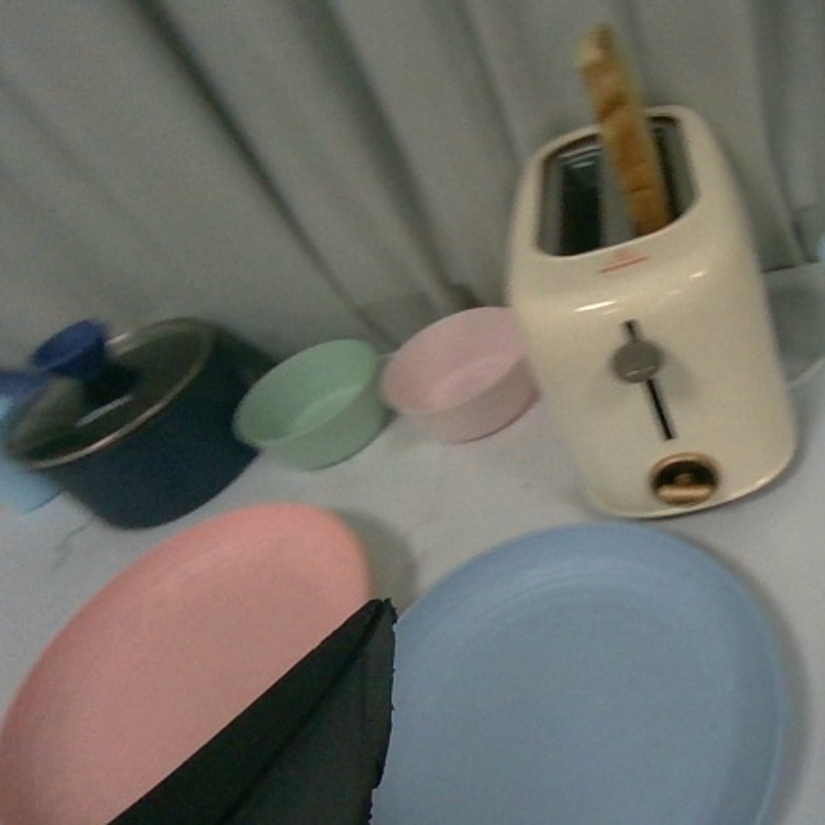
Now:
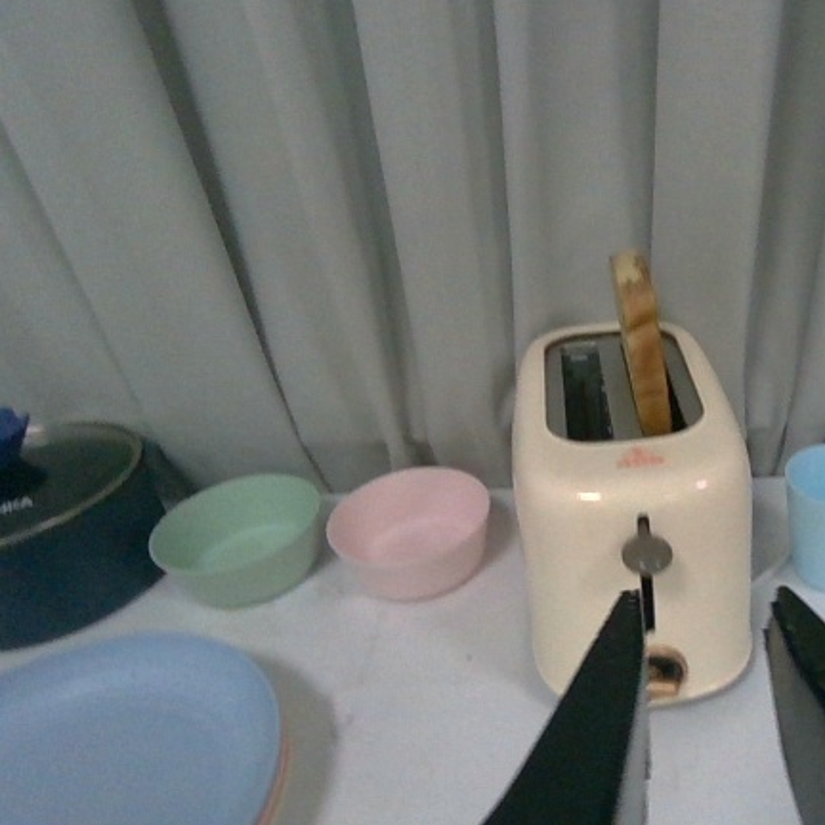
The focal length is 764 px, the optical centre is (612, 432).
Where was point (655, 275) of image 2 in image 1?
[644, 52]
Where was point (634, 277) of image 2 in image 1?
[598, 58]
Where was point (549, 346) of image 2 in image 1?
[547, 158]
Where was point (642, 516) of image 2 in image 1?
[627, 322]
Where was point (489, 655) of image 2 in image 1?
[544, 481]
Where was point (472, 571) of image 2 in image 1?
[526, 403]
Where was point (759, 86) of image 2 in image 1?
out of view
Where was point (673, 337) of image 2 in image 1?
[672, 119]
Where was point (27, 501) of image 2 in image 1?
[127, 397]
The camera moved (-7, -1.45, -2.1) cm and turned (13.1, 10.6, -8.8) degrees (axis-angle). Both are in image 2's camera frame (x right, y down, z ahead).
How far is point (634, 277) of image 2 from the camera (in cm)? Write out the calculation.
Same point in image 1: (598, 58)
Lens distortion: small
Without the rotation = (598, 58) rotated by (-13.1, -10.6, 8.8) degrees = (503, 244)
Disparity in x = 503 - 634 = -131 px
Pixels from centre = 503 - 612 = -109 px
Depth = (focal length * move right - pixels from centre * move ahead) / disparity = (764 * (-7) - (-109) * (-2.1)) / (-131) = (-5348 - 228.9) / (-131) = -5576.9 / (-131) = 42.6 cm
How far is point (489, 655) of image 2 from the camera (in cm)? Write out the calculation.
Same point in image 1: (544, 481)
Lens distortion: small
Without the rotation = (544, 481) rotated by (-13.1, -10.6, 8.8) degrees = (370, 644)
Disparity in x = 370 - 489 = -119 px
Pixels from centre = 370 - 612 = -242 px
Depth = (focal length * move right - pixels from centre * move ahead) / disparity = (764 * (-7) - (-242) * (-2.1)) / (-119) = (-5348 - 508.2) / (-119) = -5856.2 / (-119) = 49.2 cm
